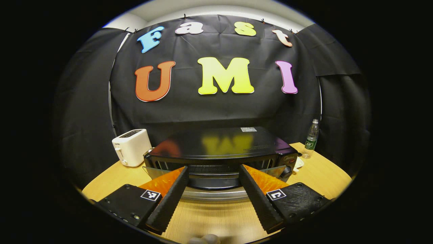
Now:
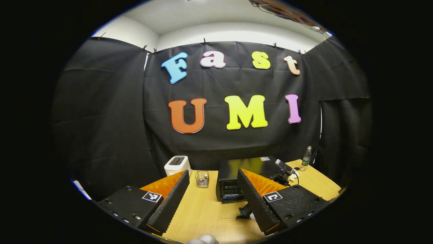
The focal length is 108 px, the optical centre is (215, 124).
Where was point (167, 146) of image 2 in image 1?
[130, 119]
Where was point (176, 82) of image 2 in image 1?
[146, 51]
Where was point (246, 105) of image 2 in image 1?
[225, 67]
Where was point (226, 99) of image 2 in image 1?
[199, 60]
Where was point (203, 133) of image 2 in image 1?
[168, 100]
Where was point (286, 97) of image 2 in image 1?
[277, 62]
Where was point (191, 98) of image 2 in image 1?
[159, 62]
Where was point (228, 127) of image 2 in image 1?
[200, 91]
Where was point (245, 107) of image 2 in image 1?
[224, 69]
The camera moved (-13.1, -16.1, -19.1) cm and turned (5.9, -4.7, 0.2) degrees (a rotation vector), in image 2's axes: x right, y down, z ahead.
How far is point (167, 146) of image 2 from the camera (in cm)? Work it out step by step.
Match in image 1: (130, 119)
Lens distortion: too large to triangulate
Estimated depth: about 79.0 cm
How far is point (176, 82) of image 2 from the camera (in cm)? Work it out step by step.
Match in image 1: (146, 51)
Lens distortion: too large to triangulate
Estimated depth: about 77.1 cm
